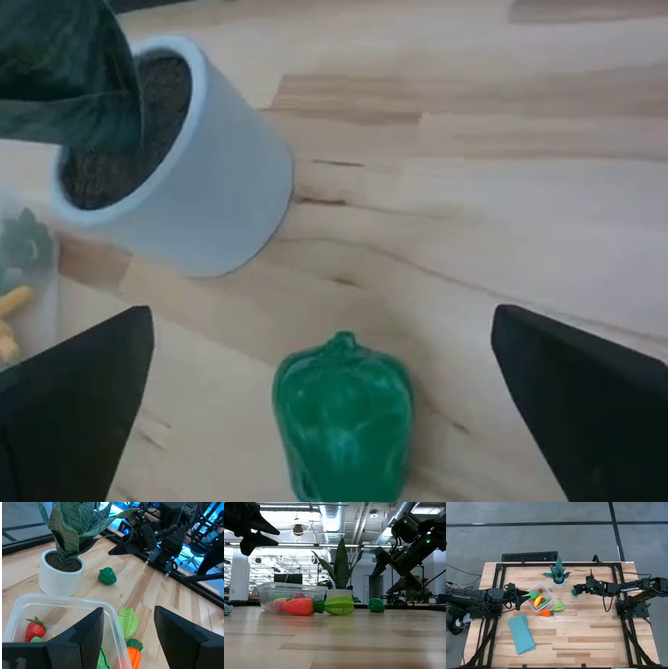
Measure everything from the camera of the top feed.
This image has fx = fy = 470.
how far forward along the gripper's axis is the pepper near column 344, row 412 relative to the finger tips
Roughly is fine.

Looks like 0.02 metres.

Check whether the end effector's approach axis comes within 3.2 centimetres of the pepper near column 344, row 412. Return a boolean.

False

